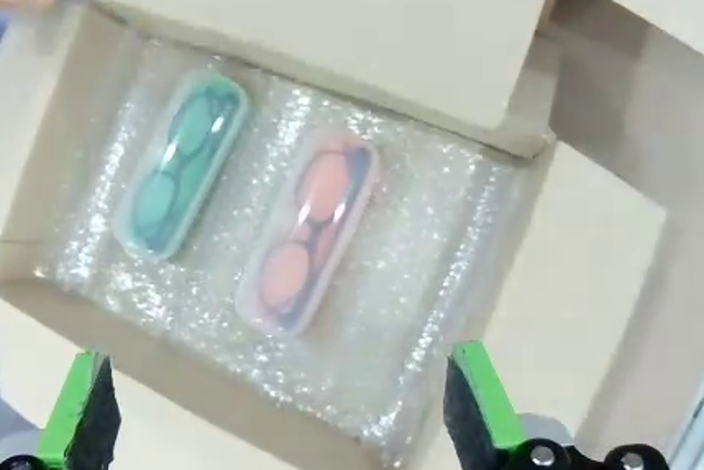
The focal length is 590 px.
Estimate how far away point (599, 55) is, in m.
0.406
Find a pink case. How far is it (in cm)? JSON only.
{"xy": [310, 227], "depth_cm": 46.5}
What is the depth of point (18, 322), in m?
0.441
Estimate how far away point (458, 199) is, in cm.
43.3
